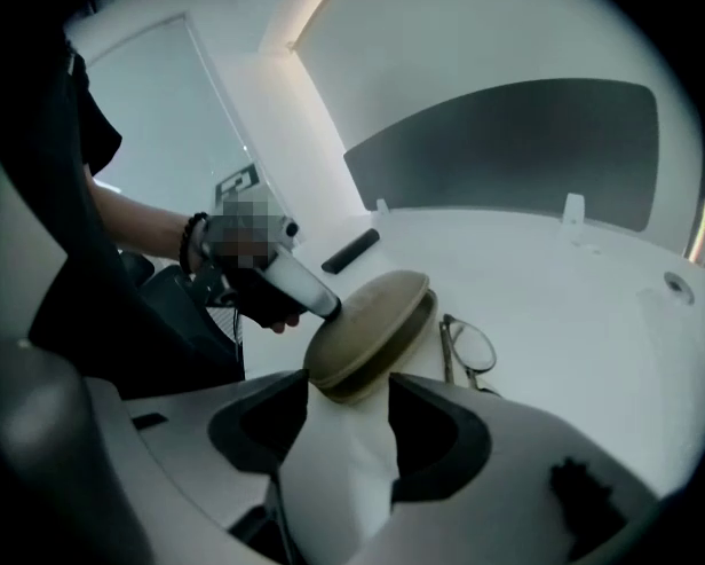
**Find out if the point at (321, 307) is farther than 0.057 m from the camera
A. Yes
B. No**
A

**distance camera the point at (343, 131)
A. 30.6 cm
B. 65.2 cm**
B

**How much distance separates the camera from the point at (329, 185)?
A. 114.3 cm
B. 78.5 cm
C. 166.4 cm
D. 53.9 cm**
B

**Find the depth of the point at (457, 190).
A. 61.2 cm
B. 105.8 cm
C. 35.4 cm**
C

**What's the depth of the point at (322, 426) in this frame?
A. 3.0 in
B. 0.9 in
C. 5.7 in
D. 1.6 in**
C

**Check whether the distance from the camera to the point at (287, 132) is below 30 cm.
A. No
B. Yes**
A

